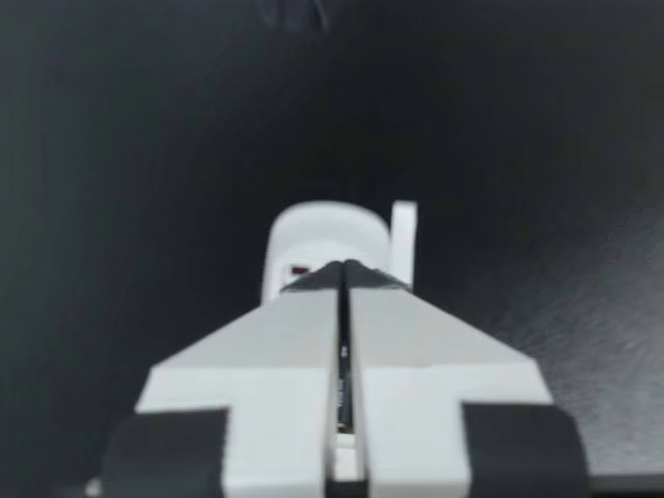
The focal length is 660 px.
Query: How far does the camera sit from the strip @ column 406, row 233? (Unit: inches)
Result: about 11.0 inches
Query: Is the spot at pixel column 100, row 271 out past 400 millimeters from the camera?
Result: no
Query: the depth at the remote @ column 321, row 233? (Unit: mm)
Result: about 256 millimeters
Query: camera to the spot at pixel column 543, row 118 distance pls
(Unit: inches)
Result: about 11.6 inches
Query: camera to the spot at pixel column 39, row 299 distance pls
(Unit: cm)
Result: about 26.7 centimeters
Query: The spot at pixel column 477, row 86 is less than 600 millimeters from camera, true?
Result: yes
